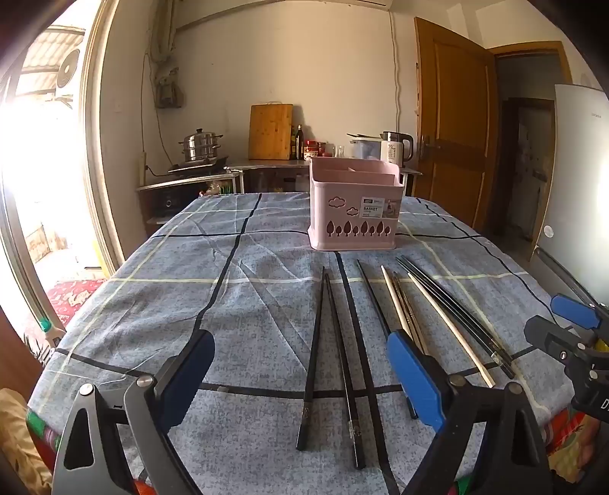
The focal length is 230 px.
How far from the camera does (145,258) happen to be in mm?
345

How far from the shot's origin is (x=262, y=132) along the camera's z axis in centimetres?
148.3

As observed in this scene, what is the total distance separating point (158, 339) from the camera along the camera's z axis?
0.654ft

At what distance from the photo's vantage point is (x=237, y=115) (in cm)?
144.9

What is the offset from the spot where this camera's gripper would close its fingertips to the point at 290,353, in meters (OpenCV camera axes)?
(-0.009, 0.043, 0.069)

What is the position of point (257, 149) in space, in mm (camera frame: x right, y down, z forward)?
(-322, -856, 1533)

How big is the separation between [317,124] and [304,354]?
5.676 ft

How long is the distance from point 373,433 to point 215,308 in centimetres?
20.1

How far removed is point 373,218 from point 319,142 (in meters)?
1.477

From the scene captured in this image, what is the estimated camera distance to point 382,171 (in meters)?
0.392

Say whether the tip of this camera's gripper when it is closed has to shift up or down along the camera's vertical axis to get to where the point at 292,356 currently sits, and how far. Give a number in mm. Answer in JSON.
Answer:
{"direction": "down", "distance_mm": 45}

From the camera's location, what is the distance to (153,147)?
127.8 cm

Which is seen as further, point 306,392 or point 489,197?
point 489,197

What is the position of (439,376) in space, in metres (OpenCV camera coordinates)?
(0.051, 0.040, 0.069)

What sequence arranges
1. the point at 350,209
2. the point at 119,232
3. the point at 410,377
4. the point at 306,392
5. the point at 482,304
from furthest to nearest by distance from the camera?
the point at 119,232
the point at 350,209
the point at 482,304
the point at 306,392
the point at 410,377

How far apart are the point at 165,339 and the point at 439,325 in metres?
0.292

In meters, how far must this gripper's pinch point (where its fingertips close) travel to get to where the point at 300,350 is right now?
0.084

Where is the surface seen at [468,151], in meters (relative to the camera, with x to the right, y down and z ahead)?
(1.216, -0.841, 1.231)

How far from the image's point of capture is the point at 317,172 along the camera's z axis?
1.160ft

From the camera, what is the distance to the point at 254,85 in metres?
1.333

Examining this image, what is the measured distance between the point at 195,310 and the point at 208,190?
134.2 cm

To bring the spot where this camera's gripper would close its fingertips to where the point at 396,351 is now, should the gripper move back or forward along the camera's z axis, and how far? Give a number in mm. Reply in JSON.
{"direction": "back", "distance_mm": 34}

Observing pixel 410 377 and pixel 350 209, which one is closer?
pixel 410 377

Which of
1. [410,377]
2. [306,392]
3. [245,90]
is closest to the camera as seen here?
[410,377]

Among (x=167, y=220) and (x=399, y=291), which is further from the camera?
(x=167, y=220)

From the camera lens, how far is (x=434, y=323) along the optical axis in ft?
0.741

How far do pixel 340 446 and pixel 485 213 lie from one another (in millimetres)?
2089
